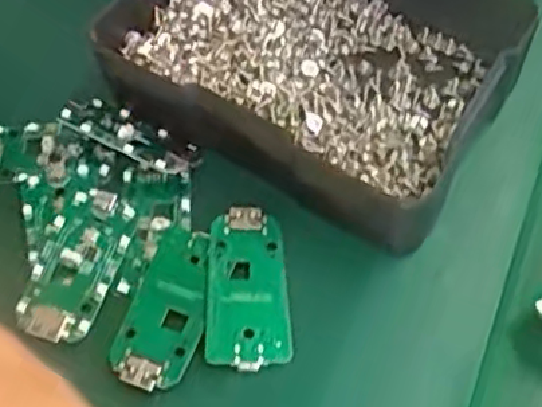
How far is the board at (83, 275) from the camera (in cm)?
30.5
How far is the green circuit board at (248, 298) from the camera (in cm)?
29.9
